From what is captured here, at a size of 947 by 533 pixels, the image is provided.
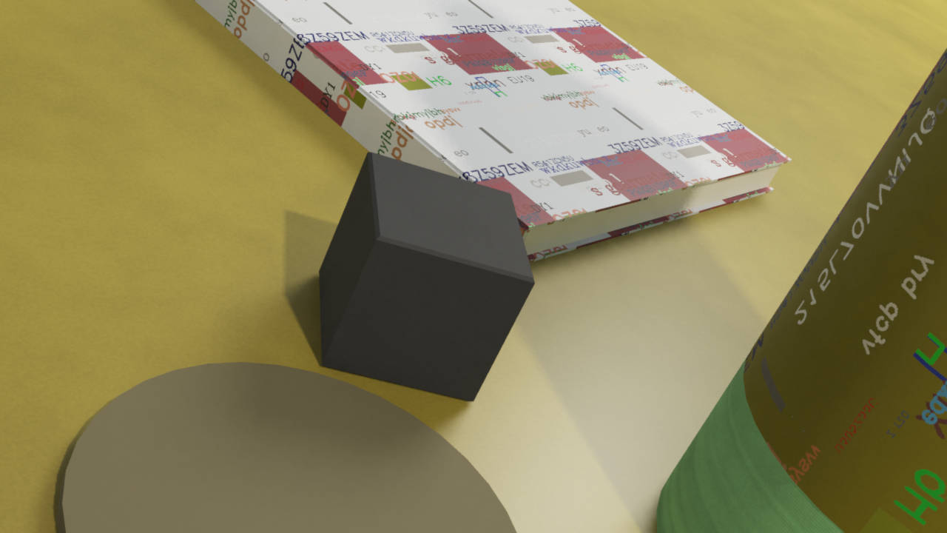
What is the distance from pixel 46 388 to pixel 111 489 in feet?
0.101

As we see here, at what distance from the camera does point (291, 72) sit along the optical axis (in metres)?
0.382

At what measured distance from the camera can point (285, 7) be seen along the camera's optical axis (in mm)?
391

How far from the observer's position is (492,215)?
286 millimetres

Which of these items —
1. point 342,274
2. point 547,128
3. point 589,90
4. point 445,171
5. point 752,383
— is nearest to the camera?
point 752,383

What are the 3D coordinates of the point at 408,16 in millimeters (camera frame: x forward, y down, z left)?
(425, -84, 22)

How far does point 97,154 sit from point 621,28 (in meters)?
0.298

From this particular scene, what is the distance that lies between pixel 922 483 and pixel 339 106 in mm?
209

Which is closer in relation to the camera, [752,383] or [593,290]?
[752,383]

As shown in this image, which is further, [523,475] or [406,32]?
[406,32]

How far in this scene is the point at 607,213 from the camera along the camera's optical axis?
14.74 inches

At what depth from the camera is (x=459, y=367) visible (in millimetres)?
281

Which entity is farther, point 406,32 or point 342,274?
point 406,32

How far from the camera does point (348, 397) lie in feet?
0.871

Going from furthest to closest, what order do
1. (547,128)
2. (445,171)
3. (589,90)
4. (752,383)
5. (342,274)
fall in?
(589,90)
(547,128)
(445,171)
(342,274)
(752,383)

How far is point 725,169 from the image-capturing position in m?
0.426

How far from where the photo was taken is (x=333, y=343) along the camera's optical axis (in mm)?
273

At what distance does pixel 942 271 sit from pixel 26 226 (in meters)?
0.187

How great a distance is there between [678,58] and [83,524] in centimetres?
39.4

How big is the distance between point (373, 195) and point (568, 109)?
6.08 inches

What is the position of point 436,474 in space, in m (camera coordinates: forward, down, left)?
(0.257, 0.042, 0.007)

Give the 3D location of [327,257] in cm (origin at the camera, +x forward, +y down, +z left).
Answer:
(30.0, -0.2, 3.5)

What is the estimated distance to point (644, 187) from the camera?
387 mm
